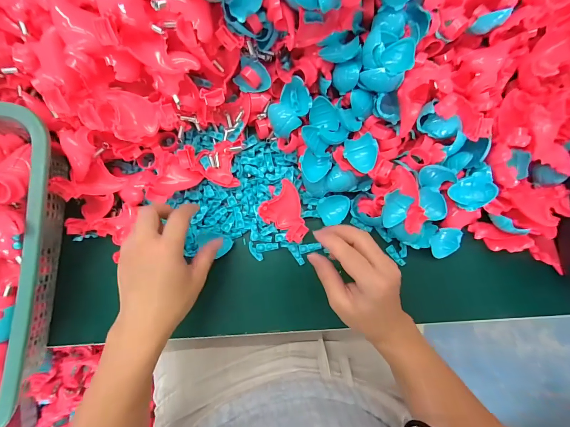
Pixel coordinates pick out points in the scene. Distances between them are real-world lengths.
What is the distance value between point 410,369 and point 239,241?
0.249m

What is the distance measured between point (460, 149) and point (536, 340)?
116.5cm

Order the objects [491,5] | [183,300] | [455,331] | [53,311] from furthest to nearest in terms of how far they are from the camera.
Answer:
[455,331]
[53,311]
[491,5]
[183,300]

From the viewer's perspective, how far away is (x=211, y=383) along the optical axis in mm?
401

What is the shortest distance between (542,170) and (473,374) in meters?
0.953

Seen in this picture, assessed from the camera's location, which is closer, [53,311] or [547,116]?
[547,116]

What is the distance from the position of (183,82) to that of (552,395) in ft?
4.989

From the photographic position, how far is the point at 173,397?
0.418 m

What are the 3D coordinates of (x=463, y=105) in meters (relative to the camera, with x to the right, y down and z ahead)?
(0.208, -0.126, 0.341)

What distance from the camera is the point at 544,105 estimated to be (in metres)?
0.343

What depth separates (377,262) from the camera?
0.922 feet

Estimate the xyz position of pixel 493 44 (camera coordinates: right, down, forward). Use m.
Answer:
(0.249, -0.202, 0.350)

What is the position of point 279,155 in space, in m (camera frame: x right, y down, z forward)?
(-0.008, -0.077, 0.388)

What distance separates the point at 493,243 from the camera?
37.3 cm

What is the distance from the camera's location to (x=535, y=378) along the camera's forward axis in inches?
41.75

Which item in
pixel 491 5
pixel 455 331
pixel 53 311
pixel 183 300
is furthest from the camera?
pixel 455 331

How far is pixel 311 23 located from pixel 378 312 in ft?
0.983

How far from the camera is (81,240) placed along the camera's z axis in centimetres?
39.0

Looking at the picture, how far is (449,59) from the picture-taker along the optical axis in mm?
364

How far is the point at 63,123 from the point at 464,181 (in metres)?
0.480

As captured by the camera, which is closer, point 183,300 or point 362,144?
point 183,300

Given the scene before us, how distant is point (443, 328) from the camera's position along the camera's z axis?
0.998 m

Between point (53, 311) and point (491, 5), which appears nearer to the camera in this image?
point (491, 5)
